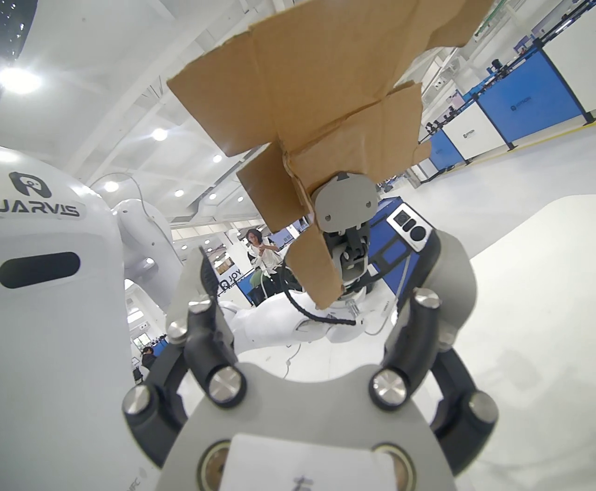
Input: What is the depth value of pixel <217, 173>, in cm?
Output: 574.2
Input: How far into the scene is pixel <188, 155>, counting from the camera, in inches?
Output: 198.8
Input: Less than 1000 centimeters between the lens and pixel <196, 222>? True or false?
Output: True
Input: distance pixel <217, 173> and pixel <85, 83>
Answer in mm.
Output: 3089
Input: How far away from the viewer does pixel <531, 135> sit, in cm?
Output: 360.0
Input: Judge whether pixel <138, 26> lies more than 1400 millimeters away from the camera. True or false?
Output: True
